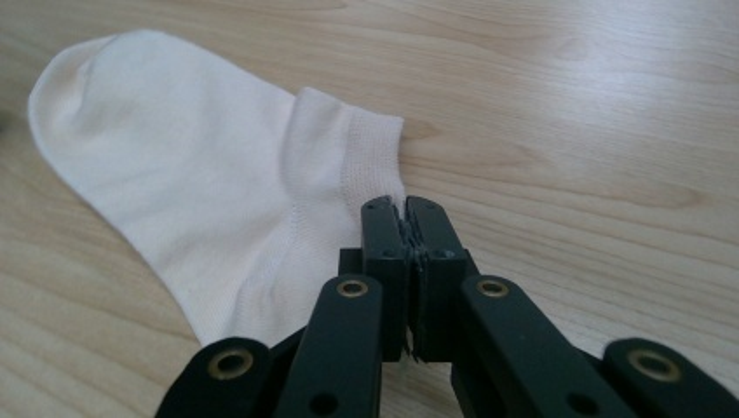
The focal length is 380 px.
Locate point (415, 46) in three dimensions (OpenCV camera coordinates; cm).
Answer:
(2.0, -7.1, 16.4)

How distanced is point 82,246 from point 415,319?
122 millimetres

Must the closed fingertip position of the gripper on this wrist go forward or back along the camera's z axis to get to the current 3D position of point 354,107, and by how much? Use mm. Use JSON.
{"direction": "forward", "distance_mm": 24}

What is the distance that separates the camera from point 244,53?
17.5 centimetres

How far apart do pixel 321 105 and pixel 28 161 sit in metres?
0.127

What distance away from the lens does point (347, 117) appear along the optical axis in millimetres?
132

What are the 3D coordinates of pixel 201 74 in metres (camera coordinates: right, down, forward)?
(-0.073, -0.058, 0.163)

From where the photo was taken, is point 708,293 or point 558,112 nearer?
point 708,293

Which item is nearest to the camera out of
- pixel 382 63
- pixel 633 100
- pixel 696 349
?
pixel 696 349

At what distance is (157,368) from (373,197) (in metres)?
0.079

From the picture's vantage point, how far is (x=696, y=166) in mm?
120

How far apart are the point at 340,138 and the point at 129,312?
86 mm

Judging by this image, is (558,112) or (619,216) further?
(558,112)

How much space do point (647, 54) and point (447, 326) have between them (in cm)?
14.3

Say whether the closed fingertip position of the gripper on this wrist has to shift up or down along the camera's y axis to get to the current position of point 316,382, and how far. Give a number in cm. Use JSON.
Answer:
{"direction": "down", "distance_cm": 1.7}

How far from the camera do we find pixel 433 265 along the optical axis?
0.074 m

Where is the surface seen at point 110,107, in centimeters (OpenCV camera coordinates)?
(-10.9, -4.3, 15.9)

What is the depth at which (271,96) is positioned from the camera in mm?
152

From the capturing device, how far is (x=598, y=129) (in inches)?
5.16

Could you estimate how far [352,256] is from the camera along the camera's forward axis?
0.087 metres

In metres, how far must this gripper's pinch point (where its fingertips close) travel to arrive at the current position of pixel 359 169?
0.022

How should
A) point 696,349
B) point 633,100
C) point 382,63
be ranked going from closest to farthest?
point 696,349 → point 633,100 → point 382,63

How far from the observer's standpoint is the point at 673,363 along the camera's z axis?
55 mm

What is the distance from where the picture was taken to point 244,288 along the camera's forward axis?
0.318 ft

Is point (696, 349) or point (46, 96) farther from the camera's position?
point (46, 96)

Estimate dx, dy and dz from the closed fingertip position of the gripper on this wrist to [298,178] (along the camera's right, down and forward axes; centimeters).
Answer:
(-3.0, -1.6, 0.5)
